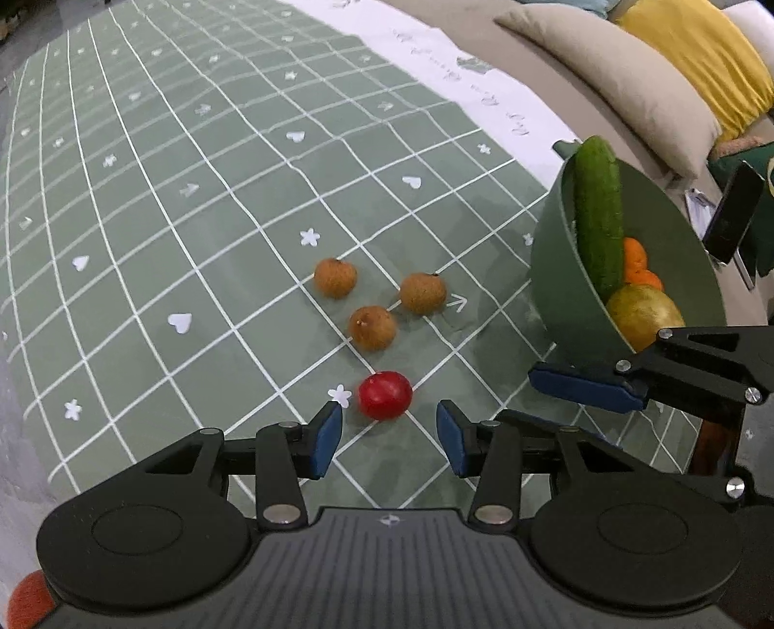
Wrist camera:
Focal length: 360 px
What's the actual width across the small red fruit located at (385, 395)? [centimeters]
About 3.1 cm.
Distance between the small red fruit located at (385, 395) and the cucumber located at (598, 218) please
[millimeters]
About 179 mm.
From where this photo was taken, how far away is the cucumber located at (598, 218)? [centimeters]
About 20.6 cm.
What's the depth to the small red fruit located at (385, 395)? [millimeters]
About 186 mm.
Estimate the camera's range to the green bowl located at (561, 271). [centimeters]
About 18.8 cm.
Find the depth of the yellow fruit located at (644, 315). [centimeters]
About 17.6 cm.
